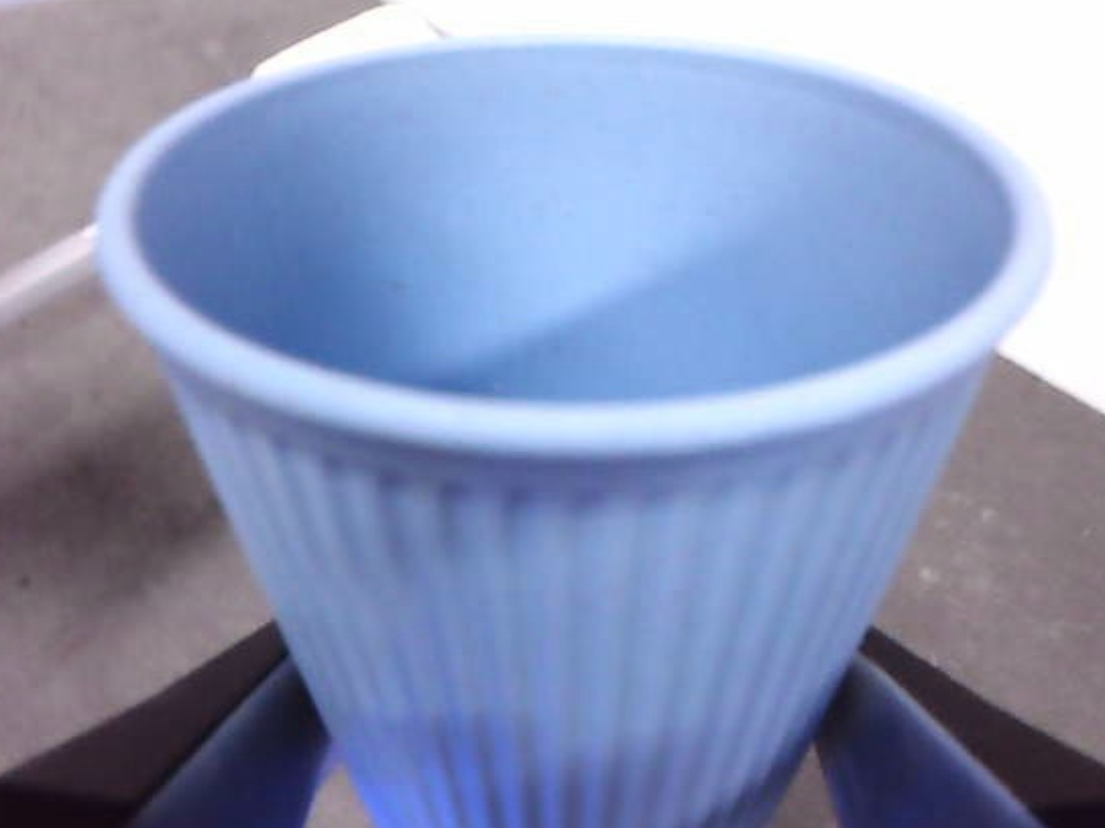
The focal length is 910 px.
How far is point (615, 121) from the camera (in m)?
0.11
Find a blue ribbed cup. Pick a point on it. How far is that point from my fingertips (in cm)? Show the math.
Where the fingertips would meet: pixel (574, 617), depth ≈ 13.4 cm
Blue ribbed cup: pixel (574, 350), depth ≈ 12.4 cm
Ahead = object depth − fingertip depth = 12.4 − 13.4 = -1.0 cm
Right of the fingertips ≈ 0.0 cm
Down from the fingertips ≈ -3.8 cm
Distance = √(ahead² + right² + down²) = √((-1.0)² + 0.0² + (-3.8)²) = 3.9 cm
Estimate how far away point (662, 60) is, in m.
0.10
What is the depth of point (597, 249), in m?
0.12
